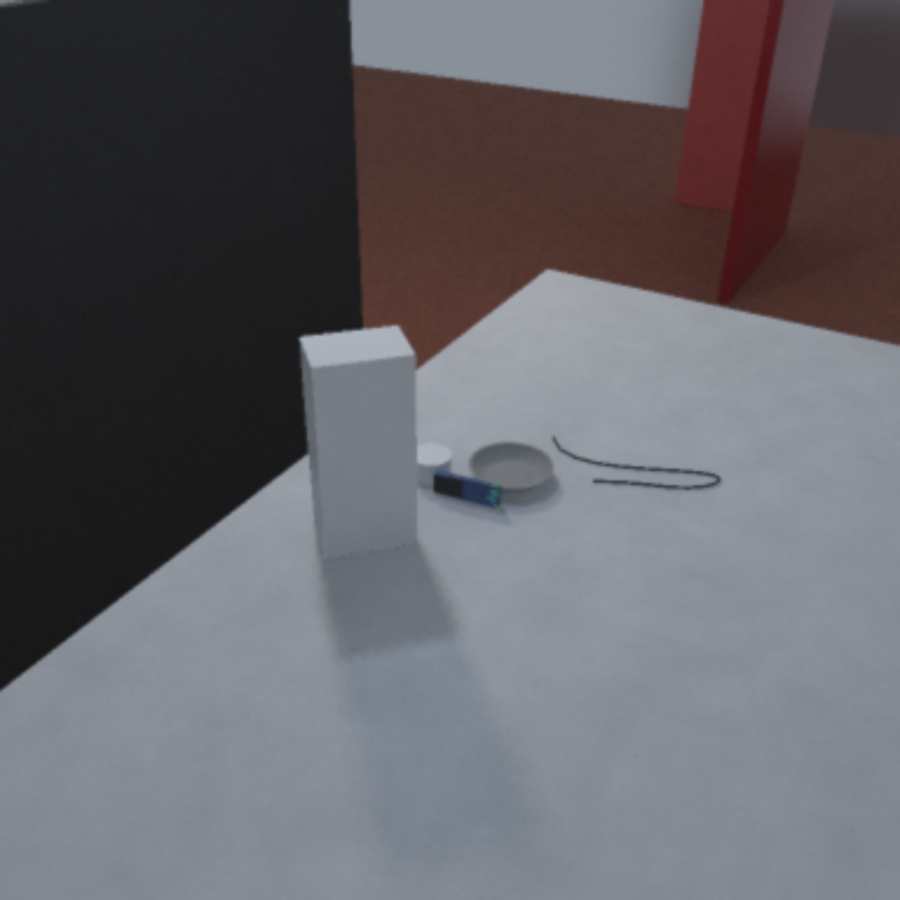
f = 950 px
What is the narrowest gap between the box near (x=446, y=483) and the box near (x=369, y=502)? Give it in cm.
~3.8 cm
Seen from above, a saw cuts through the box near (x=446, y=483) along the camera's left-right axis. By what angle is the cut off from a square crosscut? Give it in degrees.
~67°
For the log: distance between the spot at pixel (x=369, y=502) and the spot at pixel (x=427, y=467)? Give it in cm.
~11.7 cm
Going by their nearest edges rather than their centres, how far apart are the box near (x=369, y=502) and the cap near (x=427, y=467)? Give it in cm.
~4.3 cm
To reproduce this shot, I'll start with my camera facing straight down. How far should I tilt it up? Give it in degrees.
~57°
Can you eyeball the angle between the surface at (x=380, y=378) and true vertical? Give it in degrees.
~0°
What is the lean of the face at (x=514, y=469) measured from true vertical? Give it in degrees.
~88°
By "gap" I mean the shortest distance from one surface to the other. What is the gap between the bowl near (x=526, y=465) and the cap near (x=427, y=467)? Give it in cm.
~1.6 cm
